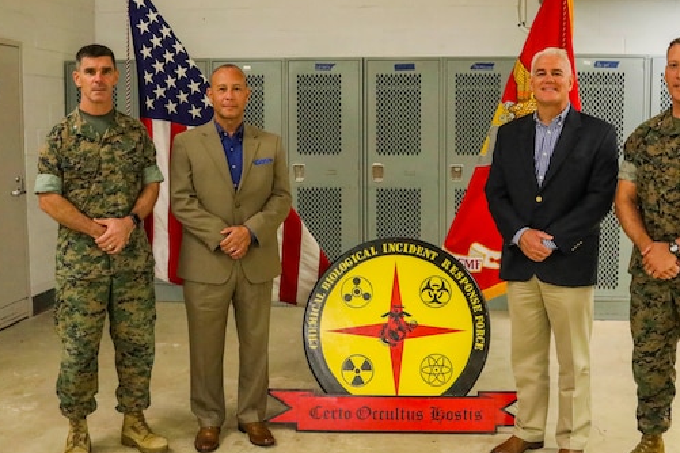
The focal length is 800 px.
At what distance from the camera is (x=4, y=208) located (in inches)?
193

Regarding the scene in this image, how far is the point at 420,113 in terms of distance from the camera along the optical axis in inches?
206

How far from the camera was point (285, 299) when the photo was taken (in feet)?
12.7

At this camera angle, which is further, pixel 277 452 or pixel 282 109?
pixel 282 109

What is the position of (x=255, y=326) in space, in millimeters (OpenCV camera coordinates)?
(-326, 387, 3151)

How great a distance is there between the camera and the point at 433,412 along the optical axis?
3252 mm

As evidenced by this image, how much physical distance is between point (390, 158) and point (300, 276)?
1.68m

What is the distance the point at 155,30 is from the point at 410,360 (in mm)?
2008

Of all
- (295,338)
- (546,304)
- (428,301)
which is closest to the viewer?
(546,304)

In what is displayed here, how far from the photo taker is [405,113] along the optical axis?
207 inches

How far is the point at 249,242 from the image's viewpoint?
9.92ft

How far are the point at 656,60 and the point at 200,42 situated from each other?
3.17 meters

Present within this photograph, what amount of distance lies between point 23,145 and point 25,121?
0.51 ft

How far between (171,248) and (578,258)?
2.13m

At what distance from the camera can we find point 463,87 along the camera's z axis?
205 inches

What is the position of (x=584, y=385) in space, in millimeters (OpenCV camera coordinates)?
(875, 571, 2842)

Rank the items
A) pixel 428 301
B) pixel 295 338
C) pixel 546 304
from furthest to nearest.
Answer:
pixel 295 338 → pixel 428 301 → pixel 546 304

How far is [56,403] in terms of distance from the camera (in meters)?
3.67

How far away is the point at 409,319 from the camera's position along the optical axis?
3401 mm

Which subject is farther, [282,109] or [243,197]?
[282,109]

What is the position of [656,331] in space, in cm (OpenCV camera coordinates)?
(109, 36, 271)

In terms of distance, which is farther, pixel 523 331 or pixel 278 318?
pixel 278 318

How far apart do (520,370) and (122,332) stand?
149 cm
